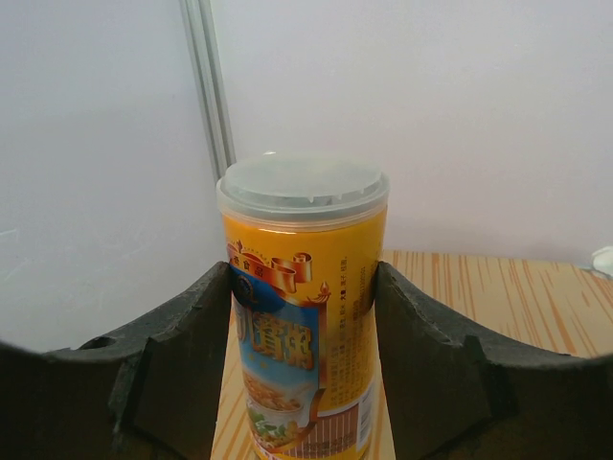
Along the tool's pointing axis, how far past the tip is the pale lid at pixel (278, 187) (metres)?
0.010

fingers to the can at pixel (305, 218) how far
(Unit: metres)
0.041

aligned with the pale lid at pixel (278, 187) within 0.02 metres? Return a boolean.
false

